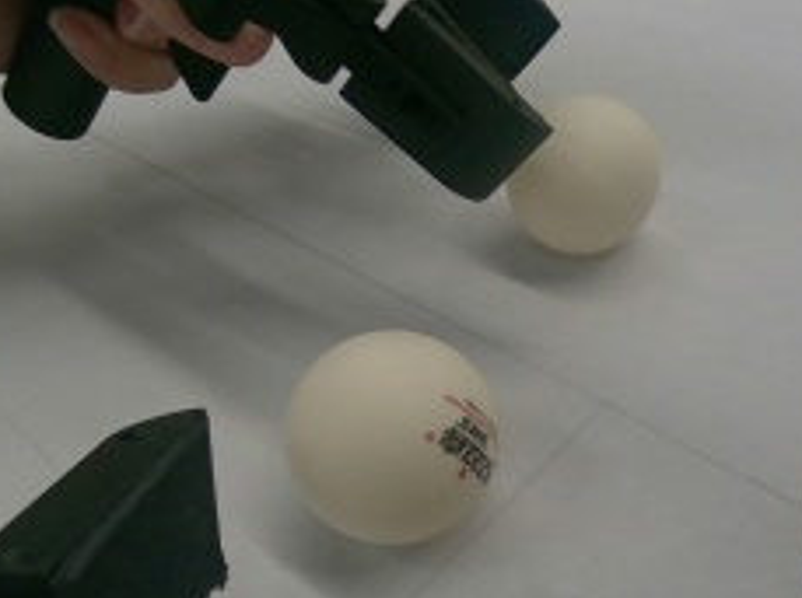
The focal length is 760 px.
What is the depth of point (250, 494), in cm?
16.5
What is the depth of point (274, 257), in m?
0.223
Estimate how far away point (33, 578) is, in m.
0.062
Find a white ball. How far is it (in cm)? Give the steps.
Pixel: (390, 428)
Endpoints: (393, 333), (393, 543)
Apparent size = 543 - 333 = 210 px
True size ≈ 3.8 cm
Distance from the camera = focal length · true size / apparent size = 760 · 3.8 / 210 = 13.8 cm
